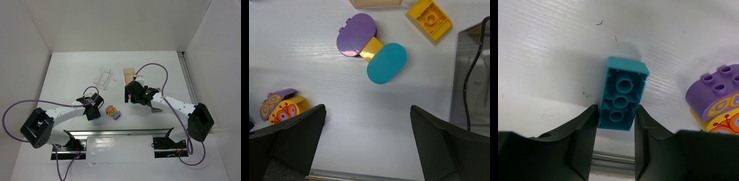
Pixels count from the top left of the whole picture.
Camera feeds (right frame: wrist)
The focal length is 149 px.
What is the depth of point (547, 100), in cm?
14.2
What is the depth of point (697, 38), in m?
0.12
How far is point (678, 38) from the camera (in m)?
0.12
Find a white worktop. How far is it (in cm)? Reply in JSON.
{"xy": [543, 45], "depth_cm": 11.4}
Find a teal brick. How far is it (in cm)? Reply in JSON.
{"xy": [621, 94], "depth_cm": 12.1}
